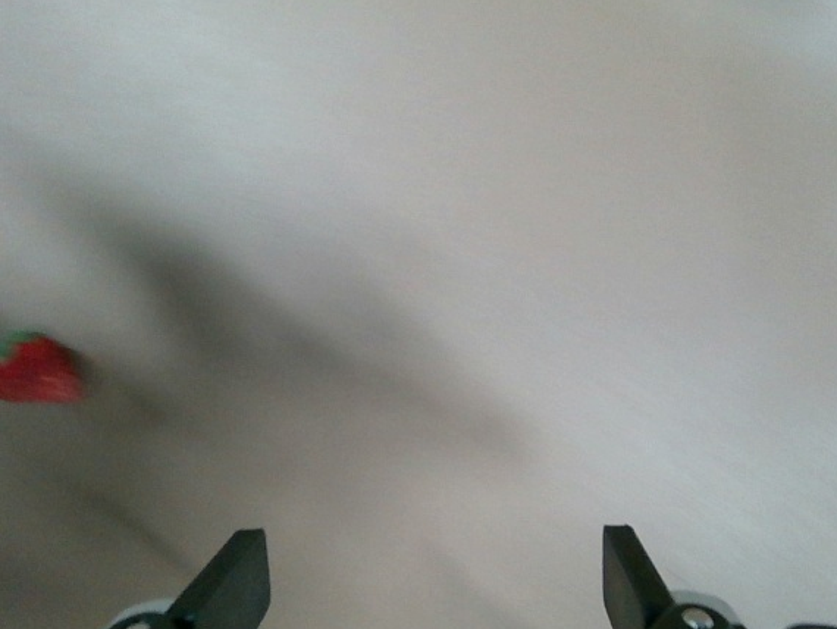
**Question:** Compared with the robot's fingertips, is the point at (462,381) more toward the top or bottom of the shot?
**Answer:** top

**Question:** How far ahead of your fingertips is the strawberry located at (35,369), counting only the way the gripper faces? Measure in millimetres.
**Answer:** 89

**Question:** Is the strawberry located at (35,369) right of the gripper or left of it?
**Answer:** left

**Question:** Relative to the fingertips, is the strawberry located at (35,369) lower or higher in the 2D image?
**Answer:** higher

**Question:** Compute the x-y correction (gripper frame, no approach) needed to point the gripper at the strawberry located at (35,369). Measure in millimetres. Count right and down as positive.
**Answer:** [-180, -32]

